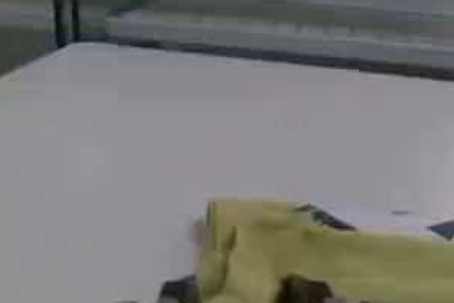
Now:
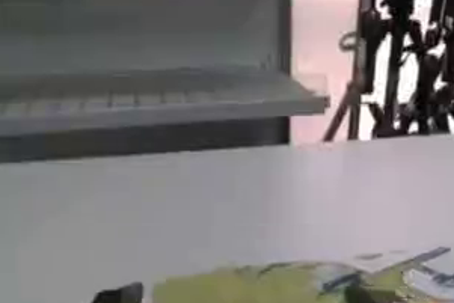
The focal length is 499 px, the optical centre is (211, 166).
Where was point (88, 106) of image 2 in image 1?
[277, 30]
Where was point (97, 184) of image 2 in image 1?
[279, 86]
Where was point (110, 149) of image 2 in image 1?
hidden
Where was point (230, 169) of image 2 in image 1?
[413, 96]
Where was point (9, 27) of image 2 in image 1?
out of view
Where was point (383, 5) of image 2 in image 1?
out of view
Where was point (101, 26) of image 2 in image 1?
out of view
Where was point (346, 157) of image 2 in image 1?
out of view
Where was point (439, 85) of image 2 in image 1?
out of view
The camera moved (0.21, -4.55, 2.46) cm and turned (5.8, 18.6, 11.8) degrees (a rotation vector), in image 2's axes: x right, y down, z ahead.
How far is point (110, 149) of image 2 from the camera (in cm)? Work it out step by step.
Match in image 1: hidden, so can't triangulate
Depth by eye: about 135.8 cm
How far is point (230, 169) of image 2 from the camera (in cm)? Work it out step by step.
Match in image 1: (413, 96)
Lens distortion: small
Without the rotation = (413, 96) rotated by (-5.8, -18.6, -11.8) degrees = (229, 129)
Disparity in y = 129 - 169 = -40 px
Pixels from centre = 129 - 166 = -37 px
Depth = (focal length * move down - pixels from centre * move ahead) / disparity = (499 * (-4.55) - (-37) * 2.46) / (-40) = (-2270.45 - (-91.02)) / (-40) = -2179.43 / (-40) = 54.5 cm
